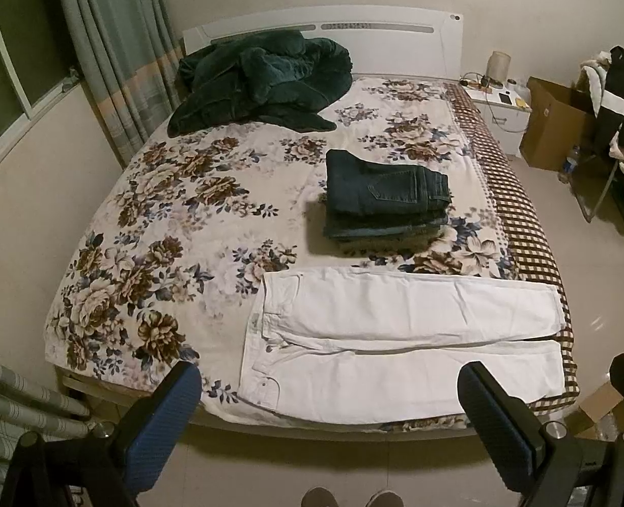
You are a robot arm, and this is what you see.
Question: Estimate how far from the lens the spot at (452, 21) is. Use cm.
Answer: 130.9 centimetres.

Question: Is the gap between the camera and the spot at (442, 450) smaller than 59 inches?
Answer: Yep.

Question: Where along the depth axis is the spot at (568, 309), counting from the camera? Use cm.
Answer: 61.5 centimetres.

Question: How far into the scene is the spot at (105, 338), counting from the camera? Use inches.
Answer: 28.9 inches.

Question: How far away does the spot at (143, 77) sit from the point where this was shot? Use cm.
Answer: 141.4 centimetres.

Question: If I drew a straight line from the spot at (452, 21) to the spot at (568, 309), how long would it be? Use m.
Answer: 1.668 metres.

